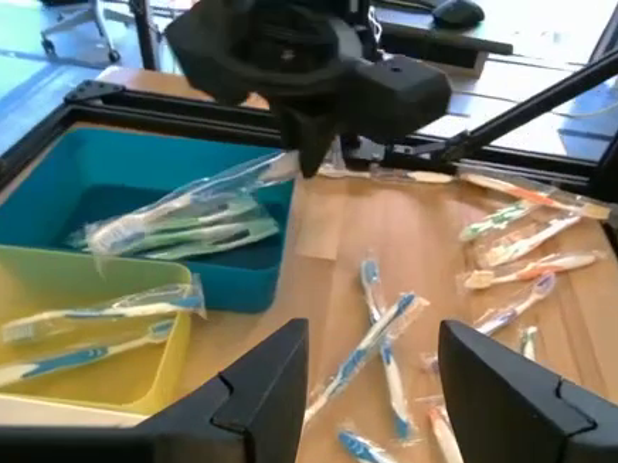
Input: Give the horizontal offset in the image from the fingertips to the yellow bin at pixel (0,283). Measure in centimetres.
Output: Left by 29.0 cm.
Input: Is the yellow bin still farther away than 60 cm along the line the tool tip is pointing?
Output: No.
